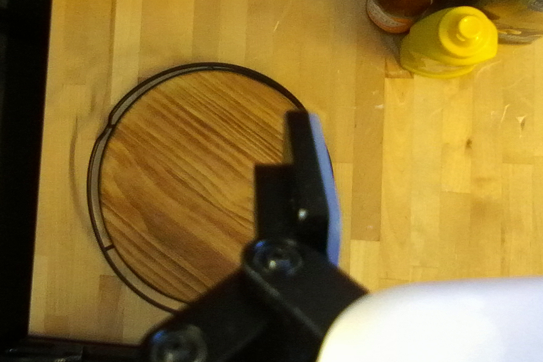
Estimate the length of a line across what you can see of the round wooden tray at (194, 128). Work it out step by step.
True size ≈ 24.0 cm
Opposite edges: (133, 289), (224, 64)
Size in the image = √((224 − 133)² + (289 − 64)²) = 243 px
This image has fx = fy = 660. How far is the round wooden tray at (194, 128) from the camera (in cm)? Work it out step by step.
Distance from the camera = focal length × true size / size in the image = 660 × 24.0 / 243 = 65.2 cm
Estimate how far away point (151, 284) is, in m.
0.647
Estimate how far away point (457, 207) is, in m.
0.636
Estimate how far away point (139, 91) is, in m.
0.667
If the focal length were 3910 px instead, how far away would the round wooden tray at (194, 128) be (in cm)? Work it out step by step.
Distance from the camera = focal length × true size / size in the image = 3910 × 24.0 / 243 = 386.2 cm
